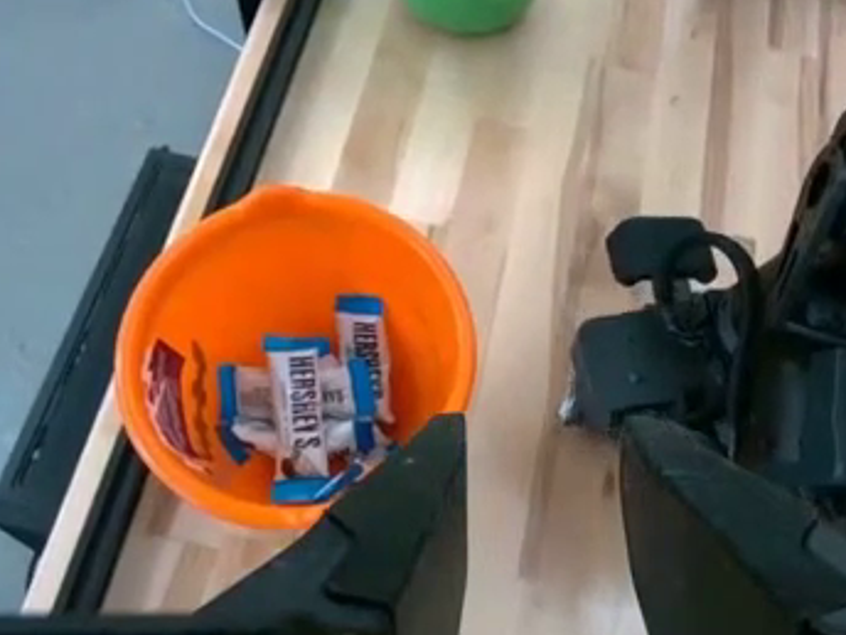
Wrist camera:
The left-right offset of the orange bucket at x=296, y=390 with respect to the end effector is 0.110 m to the left.
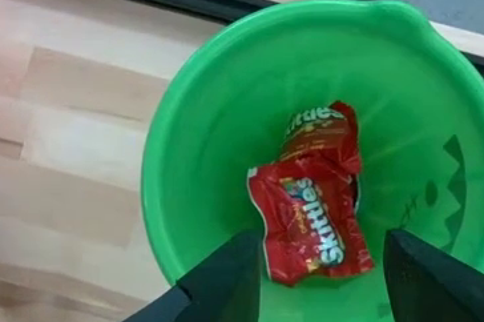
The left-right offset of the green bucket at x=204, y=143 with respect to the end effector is 0.058 m to the left.
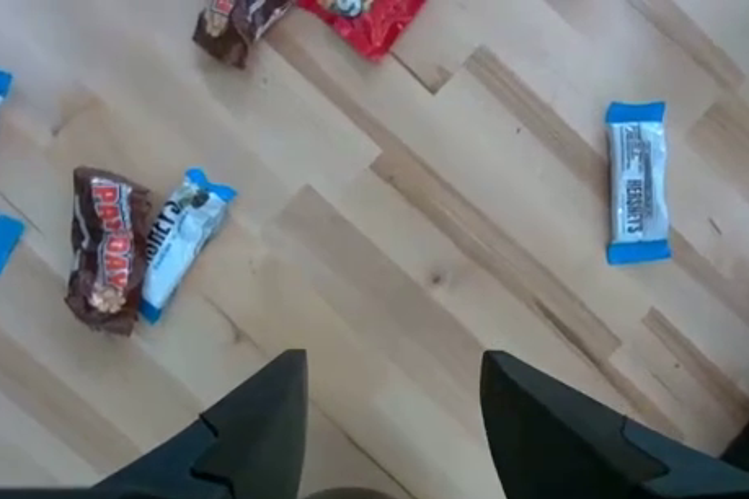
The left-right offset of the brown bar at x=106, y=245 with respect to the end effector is 0.142 m to the left.
